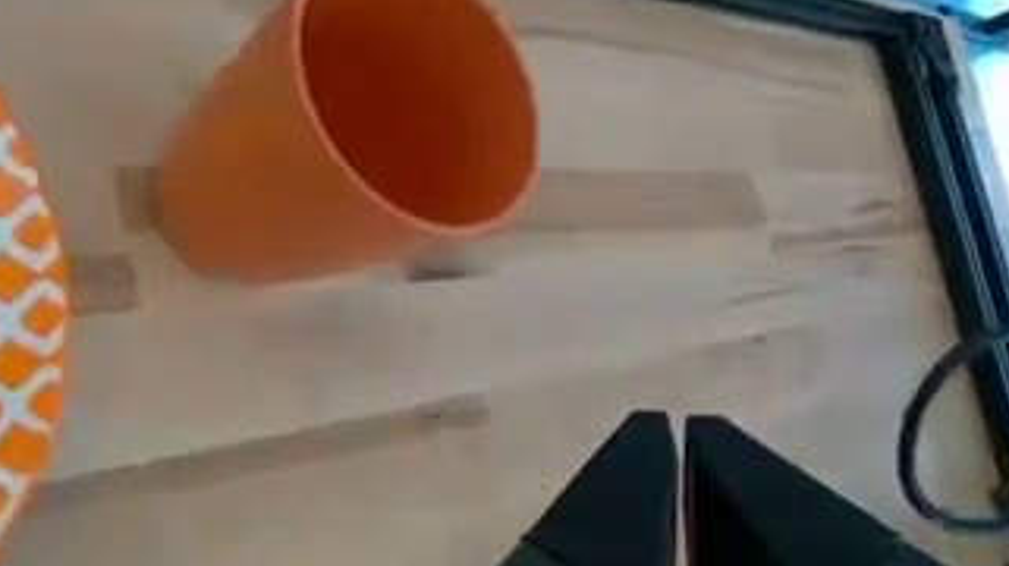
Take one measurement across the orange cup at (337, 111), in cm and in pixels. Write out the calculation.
Actual size ≈ 10.7 cm
Edge pixels: (167, 154), (523, 65)
Size in the image = √((523 − 167)² + (154 − 65)²) = 367 px
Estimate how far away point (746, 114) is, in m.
0.567
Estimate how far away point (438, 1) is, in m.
0.279
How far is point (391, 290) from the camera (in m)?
0.361
